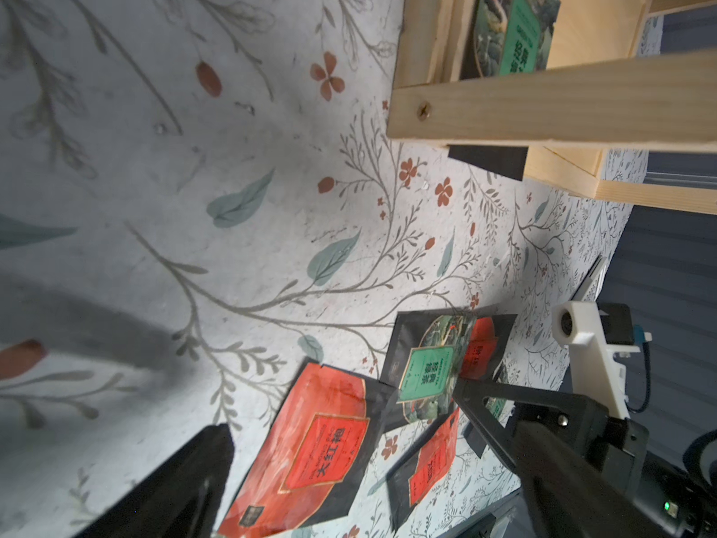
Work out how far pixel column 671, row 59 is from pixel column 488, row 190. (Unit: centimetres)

approximately 14.3 centimetres

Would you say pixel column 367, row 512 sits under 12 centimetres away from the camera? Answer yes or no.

no

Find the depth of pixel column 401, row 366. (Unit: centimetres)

approximately 19.1 centimetres

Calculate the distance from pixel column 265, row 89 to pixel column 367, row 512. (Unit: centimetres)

approximately 25.2 centimetres

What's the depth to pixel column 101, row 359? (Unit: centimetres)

approximately 9.0 centimetres

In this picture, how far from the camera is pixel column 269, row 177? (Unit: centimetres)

approximately 10.7 centimetres

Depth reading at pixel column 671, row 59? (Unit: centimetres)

approximately 6.8 centimetres

